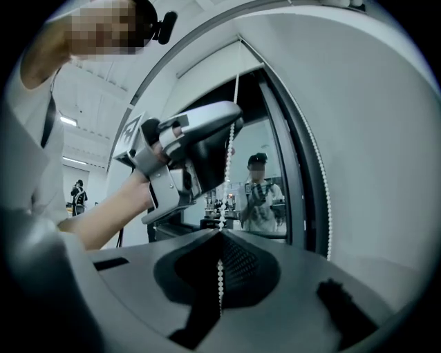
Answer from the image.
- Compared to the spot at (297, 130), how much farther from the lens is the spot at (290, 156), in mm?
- 33 millimeters
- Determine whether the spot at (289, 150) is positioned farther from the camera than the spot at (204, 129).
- Yes
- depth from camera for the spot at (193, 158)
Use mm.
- 163 millimeters
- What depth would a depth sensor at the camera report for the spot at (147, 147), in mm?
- 100 millimeters
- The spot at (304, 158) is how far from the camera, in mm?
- 200 millimeters
